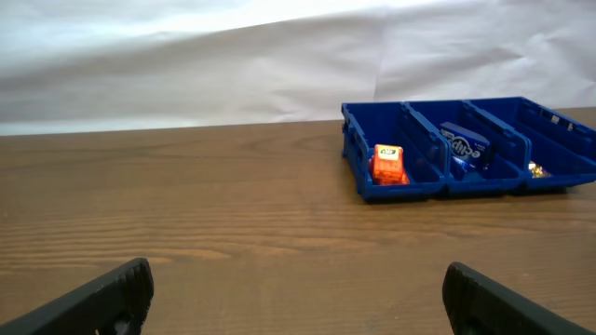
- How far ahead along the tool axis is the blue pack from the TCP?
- The along-axis distance from the fingertips to the blue pack works out to 33 centimetres.
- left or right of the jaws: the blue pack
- For alignment with the blue pack, the direction of travel is right.
